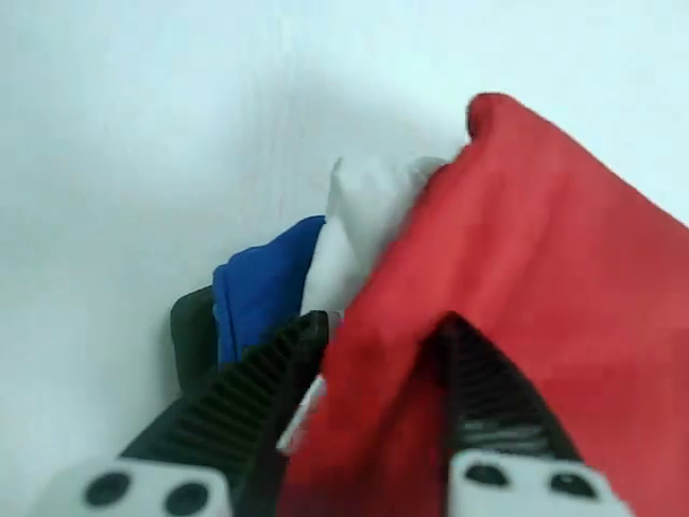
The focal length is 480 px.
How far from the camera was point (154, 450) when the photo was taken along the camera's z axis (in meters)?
0.083

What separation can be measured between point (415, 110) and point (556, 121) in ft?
0.218

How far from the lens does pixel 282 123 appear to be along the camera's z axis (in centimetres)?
20.4

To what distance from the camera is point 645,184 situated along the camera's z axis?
22.8 cm

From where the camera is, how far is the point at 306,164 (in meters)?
0.205

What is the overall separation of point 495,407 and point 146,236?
0.506 feet

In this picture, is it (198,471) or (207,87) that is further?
(207,87)

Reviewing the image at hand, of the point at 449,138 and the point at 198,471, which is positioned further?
the point at 449,138

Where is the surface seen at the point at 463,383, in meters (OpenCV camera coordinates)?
(0.022, 0.026, 0.100)

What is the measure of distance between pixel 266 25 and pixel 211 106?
0.042m

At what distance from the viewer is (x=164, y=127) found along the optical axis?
197mm

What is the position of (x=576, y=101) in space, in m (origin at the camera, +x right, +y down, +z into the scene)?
(0.102, -0.072, 0.224)

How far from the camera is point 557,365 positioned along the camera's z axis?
13.7 centimetres

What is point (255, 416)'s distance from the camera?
9.3cm

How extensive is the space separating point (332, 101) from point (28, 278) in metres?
0.139

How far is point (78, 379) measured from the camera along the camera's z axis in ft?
0.620

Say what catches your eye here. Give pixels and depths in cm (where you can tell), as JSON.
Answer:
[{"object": "blue shirt", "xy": [264, 280], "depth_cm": 15.3}, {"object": "white shirt", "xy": [361, 217]}, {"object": "black shirt", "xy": [191, 334], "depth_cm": 17.5}]

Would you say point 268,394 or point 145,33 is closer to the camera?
point 268,394
